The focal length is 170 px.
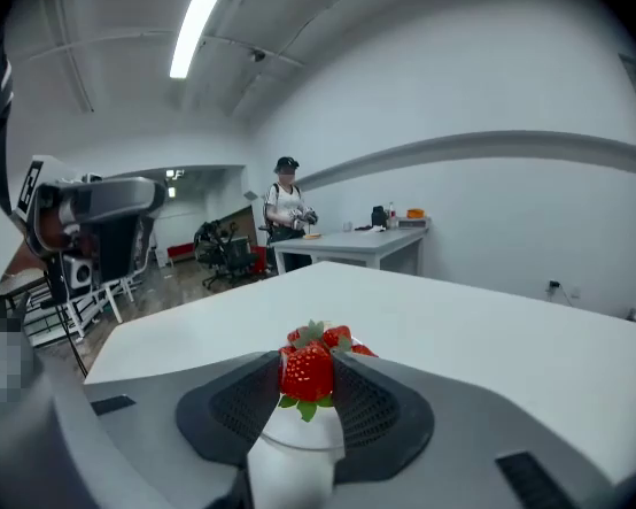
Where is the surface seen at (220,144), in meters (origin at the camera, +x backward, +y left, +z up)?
(-2.509, 1.660, 1.961)

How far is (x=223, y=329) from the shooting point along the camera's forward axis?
0.830ft

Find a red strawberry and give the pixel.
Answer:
(309, 372)

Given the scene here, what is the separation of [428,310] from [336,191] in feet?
6.53

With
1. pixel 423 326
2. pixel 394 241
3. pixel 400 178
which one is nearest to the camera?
pixel 423 326

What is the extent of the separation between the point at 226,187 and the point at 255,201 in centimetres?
204.4

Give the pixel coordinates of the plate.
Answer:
[307,429]

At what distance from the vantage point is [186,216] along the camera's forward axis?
5.01 m

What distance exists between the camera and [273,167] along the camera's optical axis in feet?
8.60

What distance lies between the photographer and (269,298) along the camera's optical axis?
358 millimetres

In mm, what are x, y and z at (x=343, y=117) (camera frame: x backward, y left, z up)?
(-1586, -290, 1448)

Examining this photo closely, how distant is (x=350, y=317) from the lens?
268mm

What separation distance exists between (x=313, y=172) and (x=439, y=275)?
1798mm

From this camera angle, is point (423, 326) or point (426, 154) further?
point (426, 154)

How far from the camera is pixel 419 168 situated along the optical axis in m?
1.34

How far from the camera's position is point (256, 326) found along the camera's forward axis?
259mm

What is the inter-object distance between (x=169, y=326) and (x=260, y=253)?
3.21 metres

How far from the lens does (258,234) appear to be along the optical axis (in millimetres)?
3456

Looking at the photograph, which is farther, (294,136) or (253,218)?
(253,218)
